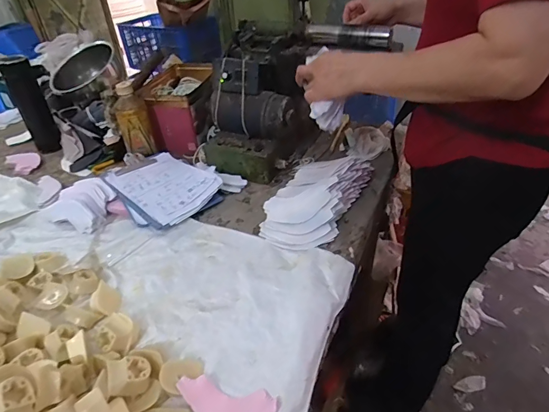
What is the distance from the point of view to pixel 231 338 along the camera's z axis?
1.625 ft

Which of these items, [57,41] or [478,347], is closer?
[57,41]

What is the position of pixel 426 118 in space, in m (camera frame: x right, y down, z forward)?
(0.261, -0.151, 0.642)

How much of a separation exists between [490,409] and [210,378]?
98.7 centimetres

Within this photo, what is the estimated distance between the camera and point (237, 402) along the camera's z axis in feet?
1.403

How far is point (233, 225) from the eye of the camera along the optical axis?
2.236 ft

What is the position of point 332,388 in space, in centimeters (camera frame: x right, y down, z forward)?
(15.3, 48.0, 98.2)

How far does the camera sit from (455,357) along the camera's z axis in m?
1.180

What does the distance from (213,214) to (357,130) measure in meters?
0.393

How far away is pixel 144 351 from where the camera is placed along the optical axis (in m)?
0.449

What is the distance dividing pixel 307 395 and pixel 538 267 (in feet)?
4.614

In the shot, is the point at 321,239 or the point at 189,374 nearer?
the point at 189,374

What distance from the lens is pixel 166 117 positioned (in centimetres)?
84.6

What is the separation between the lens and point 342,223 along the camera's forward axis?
67.8cm

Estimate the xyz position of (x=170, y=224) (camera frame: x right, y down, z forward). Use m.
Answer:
(-0.185, 0.032, 0.665)

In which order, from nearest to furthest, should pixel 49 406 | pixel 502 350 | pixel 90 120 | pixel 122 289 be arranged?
pixel 49 406
pixel 122 289
pixel 90 120
pixel 502 350

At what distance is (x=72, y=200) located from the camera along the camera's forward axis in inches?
27.88

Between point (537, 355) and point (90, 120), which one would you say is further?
point (537, 355)

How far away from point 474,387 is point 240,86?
1070 mm

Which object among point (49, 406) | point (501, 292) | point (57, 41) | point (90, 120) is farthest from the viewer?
point (501, 292)

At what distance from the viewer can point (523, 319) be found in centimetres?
128.9

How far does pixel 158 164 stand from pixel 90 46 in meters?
0.451

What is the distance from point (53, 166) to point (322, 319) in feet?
2.464
